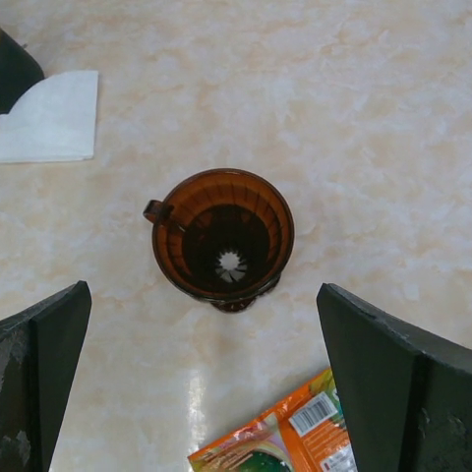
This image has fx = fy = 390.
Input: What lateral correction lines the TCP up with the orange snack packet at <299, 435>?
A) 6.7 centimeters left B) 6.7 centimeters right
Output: B
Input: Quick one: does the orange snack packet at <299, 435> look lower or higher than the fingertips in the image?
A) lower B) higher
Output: A
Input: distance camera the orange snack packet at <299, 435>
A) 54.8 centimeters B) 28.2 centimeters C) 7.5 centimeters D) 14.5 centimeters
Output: B
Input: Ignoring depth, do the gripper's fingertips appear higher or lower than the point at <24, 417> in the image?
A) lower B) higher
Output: B
